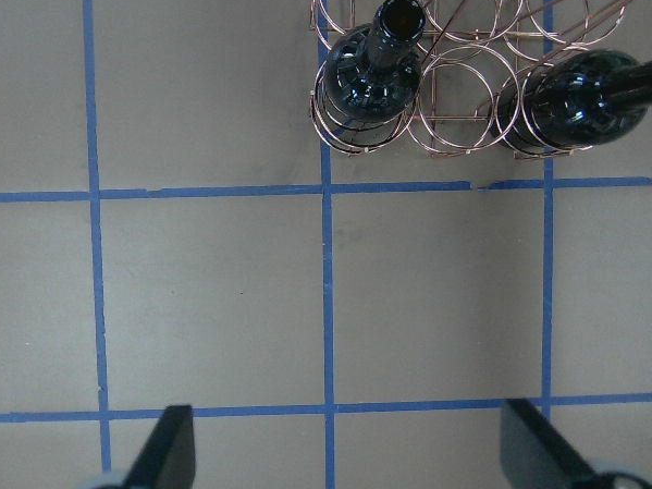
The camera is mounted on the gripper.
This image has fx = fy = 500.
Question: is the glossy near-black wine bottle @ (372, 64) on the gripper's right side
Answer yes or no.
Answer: Yes.

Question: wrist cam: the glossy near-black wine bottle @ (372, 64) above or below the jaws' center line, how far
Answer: Up 5.9 inches.

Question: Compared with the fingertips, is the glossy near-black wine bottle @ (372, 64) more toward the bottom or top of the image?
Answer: Top.

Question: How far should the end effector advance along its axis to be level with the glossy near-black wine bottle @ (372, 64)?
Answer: About 7.2 inches.

